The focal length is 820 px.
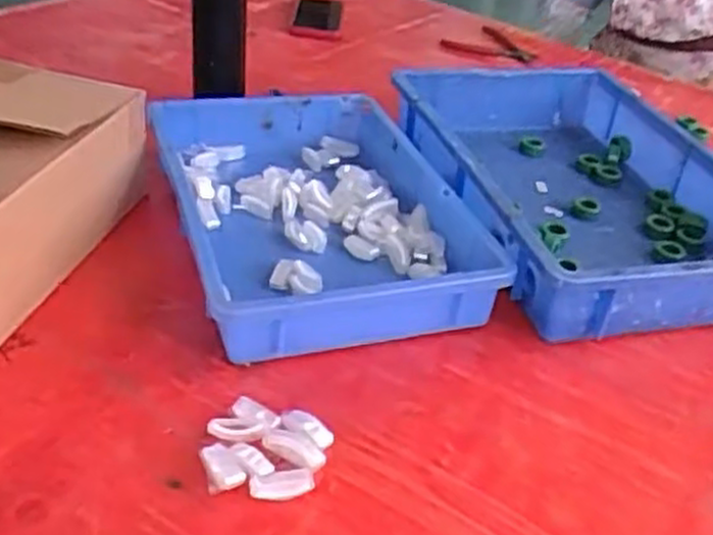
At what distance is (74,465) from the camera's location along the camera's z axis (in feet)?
1.737

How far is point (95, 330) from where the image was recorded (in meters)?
0.641

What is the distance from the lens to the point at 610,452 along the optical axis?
1.867ft

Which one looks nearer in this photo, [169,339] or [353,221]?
[169,339]

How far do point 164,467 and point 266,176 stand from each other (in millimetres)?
368

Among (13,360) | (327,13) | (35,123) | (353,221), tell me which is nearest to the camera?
(13,360)

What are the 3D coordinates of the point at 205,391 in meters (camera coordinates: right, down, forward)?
(-0.108, 0.089, 0.592)

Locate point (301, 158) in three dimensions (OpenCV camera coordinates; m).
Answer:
(-0.059, -0.117, 0.887)

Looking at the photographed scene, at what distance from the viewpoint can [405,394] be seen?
603 mm

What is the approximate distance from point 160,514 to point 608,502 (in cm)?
28.6

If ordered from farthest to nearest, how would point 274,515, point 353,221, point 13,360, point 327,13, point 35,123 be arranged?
point 327,13
point 353,221
point 35,123
point 13,360
point 274,515

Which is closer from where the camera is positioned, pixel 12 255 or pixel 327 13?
pixel 12 255

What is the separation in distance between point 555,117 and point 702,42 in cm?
58.0

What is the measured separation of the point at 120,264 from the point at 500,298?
0.330 meters

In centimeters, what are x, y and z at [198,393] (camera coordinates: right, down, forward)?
(-11.3, 9.0, 59.2)

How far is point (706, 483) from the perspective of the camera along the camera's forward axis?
1.810 ft

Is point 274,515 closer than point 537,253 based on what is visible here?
Yes

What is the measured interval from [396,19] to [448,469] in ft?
3.154

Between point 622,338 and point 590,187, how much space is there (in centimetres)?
26.2

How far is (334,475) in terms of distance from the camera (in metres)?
0.538

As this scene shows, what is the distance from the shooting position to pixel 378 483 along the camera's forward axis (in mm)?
534

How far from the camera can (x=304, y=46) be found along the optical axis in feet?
3.912

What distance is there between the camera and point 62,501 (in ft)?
1.661
